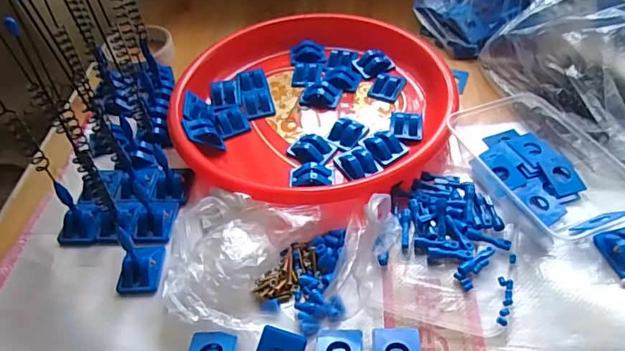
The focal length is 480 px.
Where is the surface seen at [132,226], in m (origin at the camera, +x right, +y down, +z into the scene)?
(-0.163, 0.047, 0.436)

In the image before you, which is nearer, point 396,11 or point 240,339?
point 240,339

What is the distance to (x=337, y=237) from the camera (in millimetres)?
414

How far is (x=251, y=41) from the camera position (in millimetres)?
598

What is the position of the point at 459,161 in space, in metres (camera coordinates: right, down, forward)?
(0.147, -0.013, 0.472)

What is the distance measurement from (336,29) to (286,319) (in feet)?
1.260

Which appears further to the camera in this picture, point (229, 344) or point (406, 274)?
point (406, 274)

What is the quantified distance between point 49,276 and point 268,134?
245mm

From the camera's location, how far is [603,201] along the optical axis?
0.425 meters

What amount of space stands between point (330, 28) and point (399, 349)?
0.416 meters

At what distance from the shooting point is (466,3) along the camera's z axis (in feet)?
1.930

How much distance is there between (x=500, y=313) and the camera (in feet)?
1.159

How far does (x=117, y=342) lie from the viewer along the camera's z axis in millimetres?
371

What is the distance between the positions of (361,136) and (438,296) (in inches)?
7.73

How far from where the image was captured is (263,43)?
0.604 m

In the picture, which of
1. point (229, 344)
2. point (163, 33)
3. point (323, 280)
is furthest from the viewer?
point (163, 33)

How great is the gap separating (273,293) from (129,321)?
0.383 ft

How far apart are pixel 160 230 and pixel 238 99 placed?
191 mm

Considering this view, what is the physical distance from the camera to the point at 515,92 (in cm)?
52.2

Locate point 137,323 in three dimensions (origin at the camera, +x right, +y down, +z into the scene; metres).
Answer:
(-0.139, 0.119, 0.381)

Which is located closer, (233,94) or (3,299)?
(3,299)

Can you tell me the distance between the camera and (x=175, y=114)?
20.10 inches

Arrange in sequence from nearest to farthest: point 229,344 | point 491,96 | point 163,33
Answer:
point 229,344, point 491,96, point 163,33
